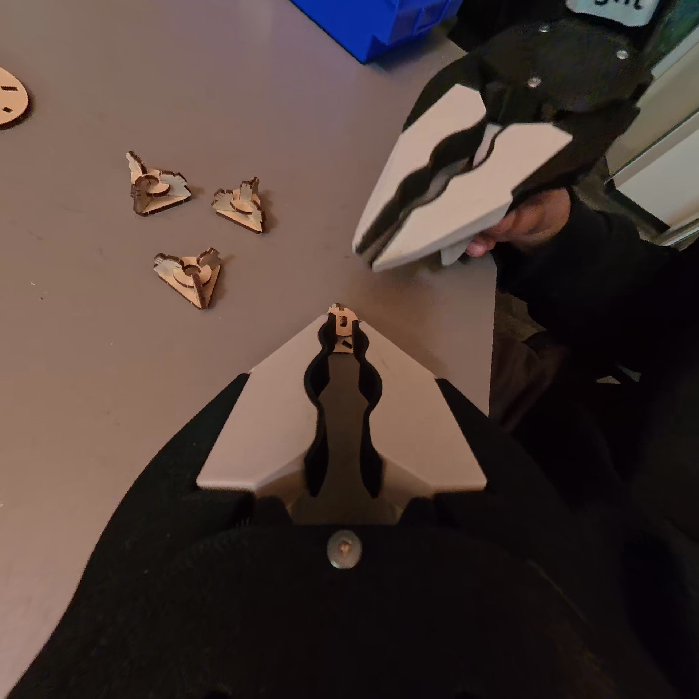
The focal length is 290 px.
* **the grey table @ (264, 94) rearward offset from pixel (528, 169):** 4.2 inches.
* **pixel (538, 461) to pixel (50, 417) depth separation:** 4.9 inches.
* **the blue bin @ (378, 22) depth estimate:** 10.5 inches.
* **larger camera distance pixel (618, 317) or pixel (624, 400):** Pixel (618, 317).
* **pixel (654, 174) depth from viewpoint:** 83.8 inches.
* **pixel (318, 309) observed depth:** 7.1 inches.
